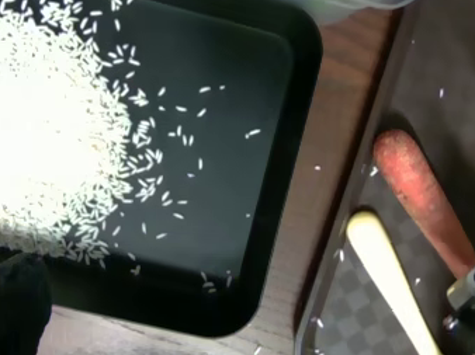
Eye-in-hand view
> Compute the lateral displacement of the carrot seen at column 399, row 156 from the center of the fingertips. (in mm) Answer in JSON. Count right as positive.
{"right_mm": 82}
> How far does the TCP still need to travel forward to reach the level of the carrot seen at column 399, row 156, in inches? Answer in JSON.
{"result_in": 6.3}
